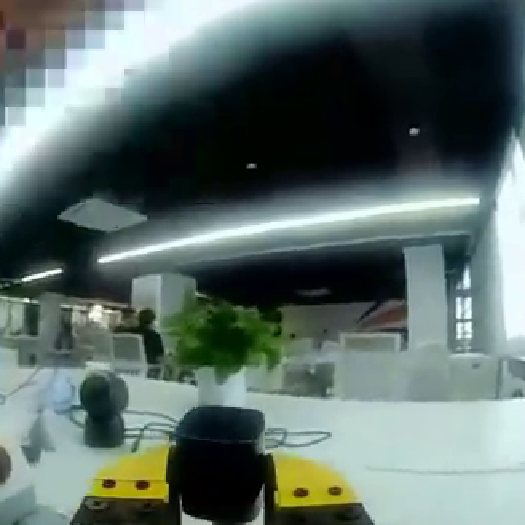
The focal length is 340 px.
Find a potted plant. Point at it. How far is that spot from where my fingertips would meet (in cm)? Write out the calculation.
Where the fingertips would meet: pixel (263, 428), depth ≈ 12.8 cm
Potted plant: pixel (222, 339), depth ≈ 89.5 cm
Forward = object depth − fingertip depth = 89.5 − 12.8 = 76.7 cm
Right of the fingertips ≈ -4.5 cm
Down from the fingertips ≈ 7.3 cm
Distance = √(forward² + right² + down²) = √(76.7² + (-4.5)² + 7.3²) = 77.2 cm
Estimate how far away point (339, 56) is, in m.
1.791
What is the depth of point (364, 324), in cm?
493.6
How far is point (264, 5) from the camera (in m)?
1.442
